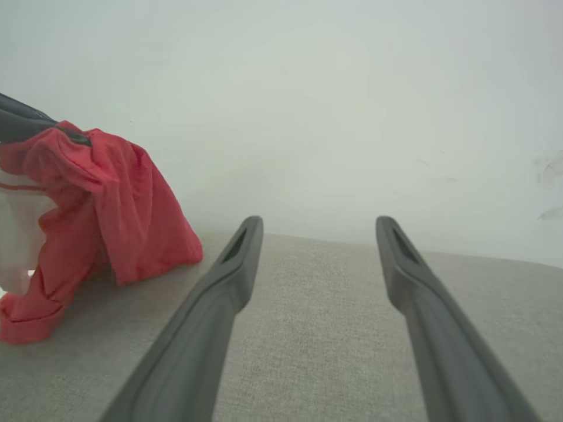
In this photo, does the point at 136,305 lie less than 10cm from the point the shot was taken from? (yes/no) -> no
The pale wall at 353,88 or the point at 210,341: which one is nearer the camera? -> the point at 210,341
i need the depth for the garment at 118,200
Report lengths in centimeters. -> 24cm
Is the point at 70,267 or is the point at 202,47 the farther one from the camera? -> the point at 202,47
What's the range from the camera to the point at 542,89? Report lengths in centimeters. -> 40cm
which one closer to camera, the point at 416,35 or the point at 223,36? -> the point at 416,35
